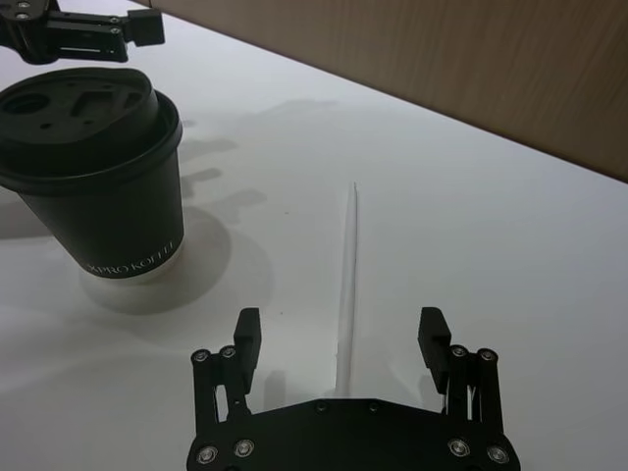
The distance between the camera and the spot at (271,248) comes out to 26.7 cm.
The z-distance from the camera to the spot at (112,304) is 22.7 cm.
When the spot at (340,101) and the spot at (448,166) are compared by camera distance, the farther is the spot at (340,101).
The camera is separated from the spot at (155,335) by 21.6 cm.
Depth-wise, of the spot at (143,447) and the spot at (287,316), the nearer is the spot at (143,447).
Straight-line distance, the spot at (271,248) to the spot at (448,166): 18.5 cm.
